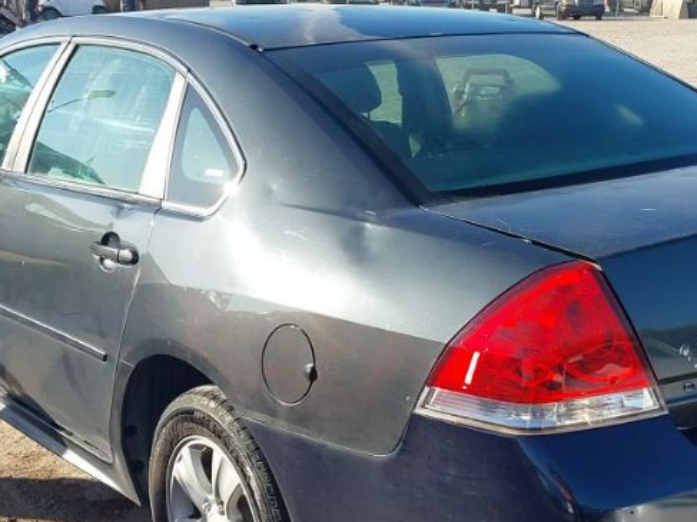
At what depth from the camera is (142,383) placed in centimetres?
350

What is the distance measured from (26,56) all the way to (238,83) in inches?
56.8

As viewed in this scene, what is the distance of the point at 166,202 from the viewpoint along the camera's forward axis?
11.2ft

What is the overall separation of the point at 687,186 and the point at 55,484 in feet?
8.92

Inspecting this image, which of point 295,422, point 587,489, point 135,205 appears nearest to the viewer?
point 587,489

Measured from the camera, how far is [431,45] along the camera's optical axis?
3713 millimetres

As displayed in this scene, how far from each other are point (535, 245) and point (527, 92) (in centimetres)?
109

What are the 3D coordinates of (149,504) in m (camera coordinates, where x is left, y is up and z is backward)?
(0.57, -0.70, -3.61)

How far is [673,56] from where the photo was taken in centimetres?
2553

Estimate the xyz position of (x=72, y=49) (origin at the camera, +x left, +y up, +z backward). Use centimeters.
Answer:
(91, 70, -417)

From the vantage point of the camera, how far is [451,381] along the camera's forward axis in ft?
8.26

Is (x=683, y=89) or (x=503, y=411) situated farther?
(x=683, y=89)

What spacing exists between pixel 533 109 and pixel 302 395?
117 cm

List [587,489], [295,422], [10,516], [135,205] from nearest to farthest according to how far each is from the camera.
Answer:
[587,489] < [295,422] < [135,205] < [10,516]

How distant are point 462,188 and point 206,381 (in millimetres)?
887

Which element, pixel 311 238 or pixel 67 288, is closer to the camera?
pixel 311 238

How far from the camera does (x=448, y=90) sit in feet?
11.4

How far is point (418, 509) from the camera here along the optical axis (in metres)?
2.59

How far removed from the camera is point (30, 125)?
13.8 feet

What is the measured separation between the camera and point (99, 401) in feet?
12.0

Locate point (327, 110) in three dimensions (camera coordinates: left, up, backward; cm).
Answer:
(5, 39, -317)

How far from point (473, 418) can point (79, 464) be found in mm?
1824
